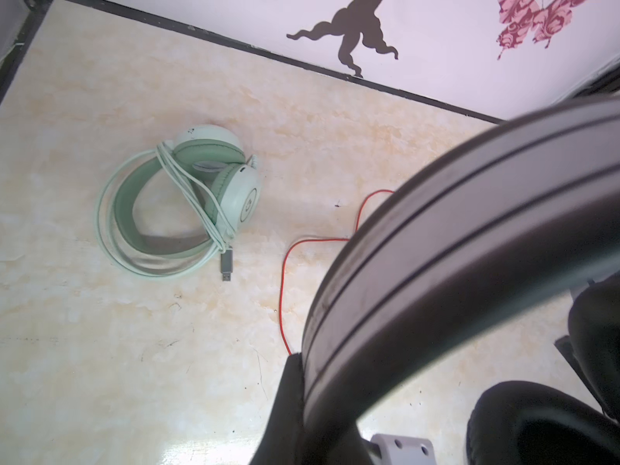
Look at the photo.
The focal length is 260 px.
Query: Estimate depth: the grey USB plug near column 225, row 265. (in m)
Result: 0.399 m
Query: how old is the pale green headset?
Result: Can't tell its age from a photo.
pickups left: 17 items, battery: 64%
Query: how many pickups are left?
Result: 17 items
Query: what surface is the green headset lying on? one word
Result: Floor
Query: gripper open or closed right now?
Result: Can't tell, the jaws aren't clearly visible in this view.
Query: Say whether the surface at column 125, row 268 is located less than 0.6 m from the camera that shot this.
Result: Yes
